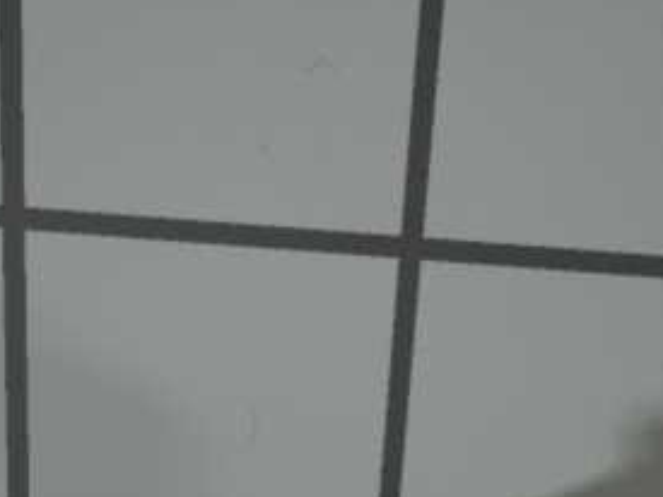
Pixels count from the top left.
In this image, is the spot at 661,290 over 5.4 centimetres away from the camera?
Yes
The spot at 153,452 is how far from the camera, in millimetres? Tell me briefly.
In this image, the depth of the spot at 153,452 is roughly 98 millimetres.
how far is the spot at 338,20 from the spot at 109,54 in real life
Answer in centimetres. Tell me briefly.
The spot at 338,20 lies at a distance from the spot at 109,54 of about 2.8 centimetres.
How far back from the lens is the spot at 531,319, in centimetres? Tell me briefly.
The spot at 531,319 sits 9.5 centimetres from the camera.
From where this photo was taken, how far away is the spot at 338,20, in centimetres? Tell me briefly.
The spot at 338,20 has a depth from the camera of 9.4 centimetres.
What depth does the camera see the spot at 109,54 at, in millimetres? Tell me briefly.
The z-distance from the camera to the spot at 109,54 is 95 millimetres.
